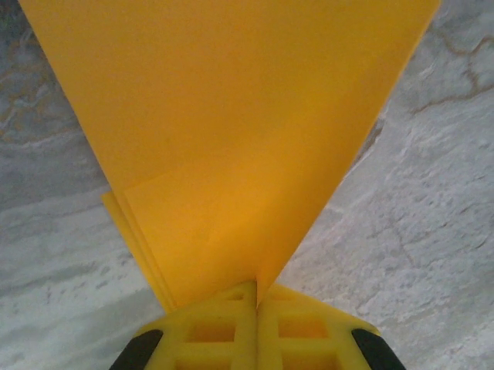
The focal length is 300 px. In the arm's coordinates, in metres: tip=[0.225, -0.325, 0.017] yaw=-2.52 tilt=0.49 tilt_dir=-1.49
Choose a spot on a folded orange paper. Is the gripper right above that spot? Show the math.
Folded orange paper: pixel (231, 116)
Spot straight below the gripper: (252, 296)
Offset right in the image ≈ -0.007 m
Offset up in the image ≈ 0.055 m
Image right, in the arm's axes = (cos(yaw), sin(yaw)) = (cos(-2.52), sin(-2.52)) = (-0.813, -0.582)
Image up, in the arm's axes = (-sin(yaw), cos(yaw)) = (0.582, -0.813)
Move = offset right * image right + offset up * image up = -0.007 * (-0.813, -0.582) + 0.055 * (0.582, -0.813) = (0.038, -0.041) m
Target = tip + move = (0.225, -0.325) + (0.038, -0.041) = (0.263, -0.366) m
Distance to move = sqrt(0.038^2 + (-0.041)^2) = 0.056 m
Lined up (within 0.02 m)? 0.056 >= 0.02, so no
